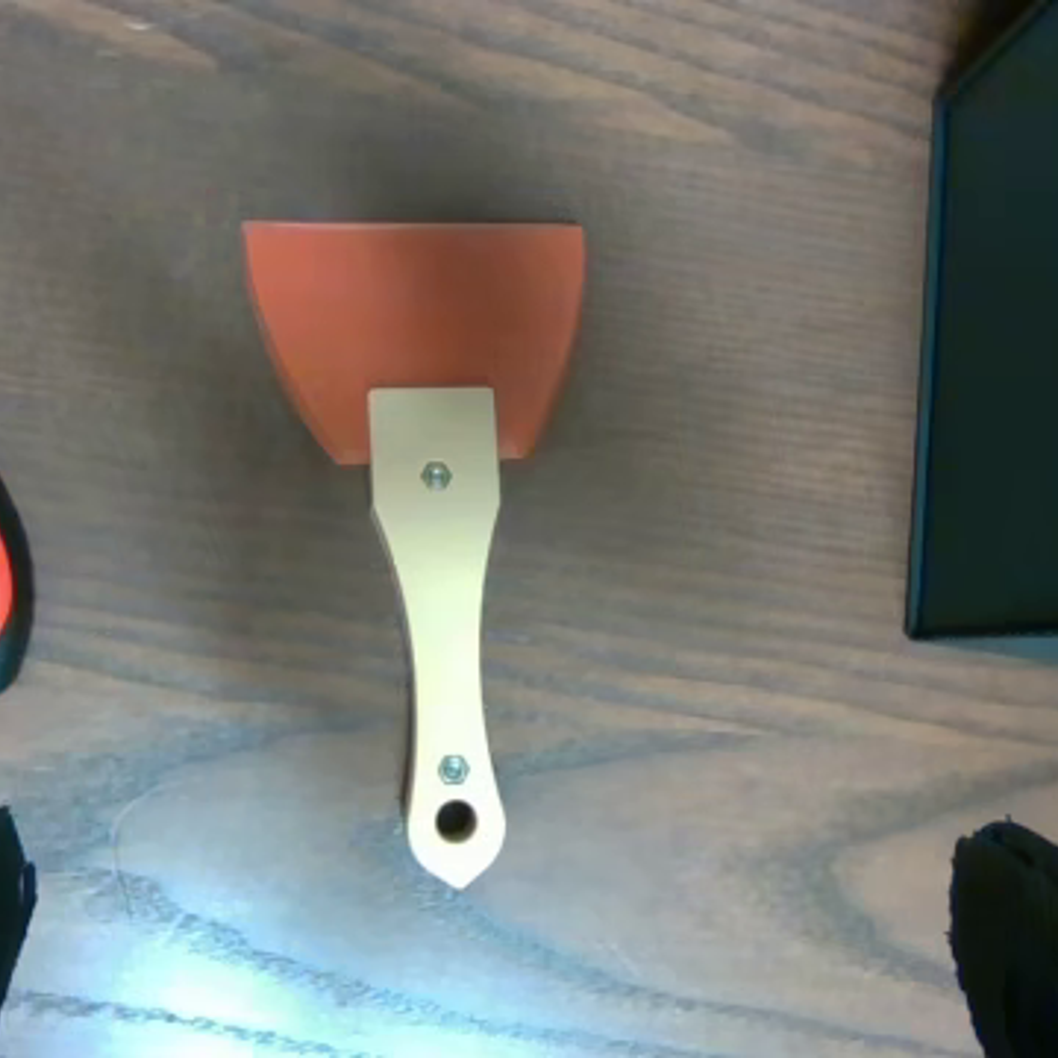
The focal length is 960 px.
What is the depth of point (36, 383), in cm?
25.5
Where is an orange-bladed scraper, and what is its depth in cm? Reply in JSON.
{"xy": [418, 312], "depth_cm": 26.4}
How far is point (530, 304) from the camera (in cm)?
27.0
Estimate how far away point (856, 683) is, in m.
0.28
